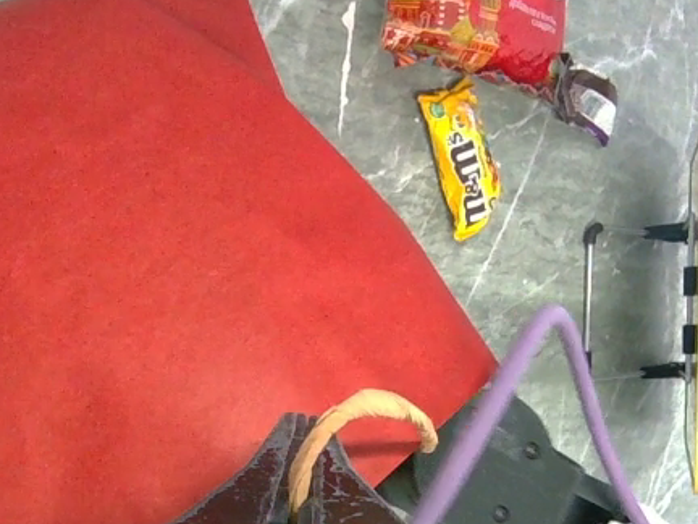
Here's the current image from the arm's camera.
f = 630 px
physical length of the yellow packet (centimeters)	11.3
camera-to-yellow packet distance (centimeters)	50.7
